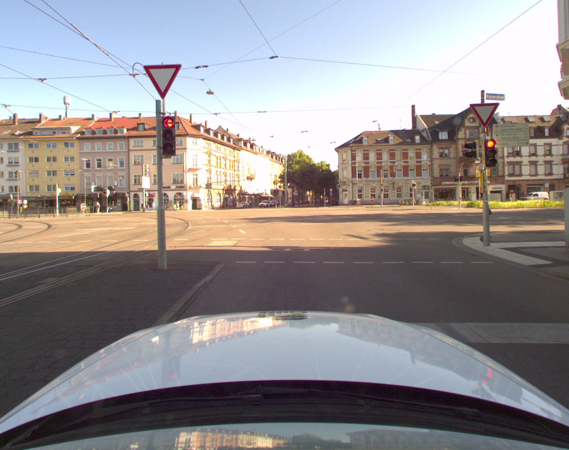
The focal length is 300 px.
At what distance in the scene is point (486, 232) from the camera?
1229 centimetres

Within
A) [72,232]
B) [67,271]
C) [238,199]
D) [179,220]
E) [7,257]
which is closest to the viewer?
[67,271]

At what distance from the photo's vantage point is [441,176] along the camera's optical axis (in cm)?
5718

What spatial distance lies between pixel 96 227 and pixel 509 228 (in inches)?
819

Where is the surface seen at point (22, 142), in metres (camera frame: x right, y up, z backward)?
(-50.91, 15.88, -56.16)

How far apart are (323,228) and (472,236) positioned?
584 centimetres

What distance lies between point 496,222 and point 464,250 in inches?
398

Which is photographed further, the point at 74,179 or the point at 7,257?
the point at 74,179

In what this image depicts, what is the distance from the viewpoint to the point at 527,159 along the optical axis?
2242 inches

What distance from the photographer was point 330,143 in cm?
2221

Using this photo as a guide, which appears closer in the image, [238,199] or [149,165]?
[149,165]

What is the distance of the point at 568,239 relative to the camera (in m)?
7.95

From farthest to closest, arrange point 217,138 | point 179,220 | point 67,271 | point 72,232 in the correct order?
point 217,138 > point 179,220 > point 72,232 > point 67,271

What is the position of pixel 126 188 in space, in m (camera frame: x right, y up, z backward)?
(-30.57, 7.02, -57.21)

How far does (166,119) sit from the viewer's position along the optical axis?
607cm

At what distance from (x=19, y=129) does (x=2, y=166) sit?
8134 millimetres

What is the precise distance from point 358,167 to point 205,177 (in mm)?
30209

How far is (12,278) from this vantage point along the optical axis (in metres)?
5.67

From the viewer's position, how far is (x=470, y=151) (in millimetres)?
8993

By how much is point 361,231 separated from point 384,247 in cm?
416

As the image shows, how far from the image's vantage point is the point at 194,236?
452 inches

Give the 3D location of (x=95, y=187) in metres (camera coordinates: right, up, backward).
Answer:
(-36.32, 7.22, -56.62)

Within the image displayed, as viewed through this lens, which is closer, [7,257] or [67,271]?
[67,271]
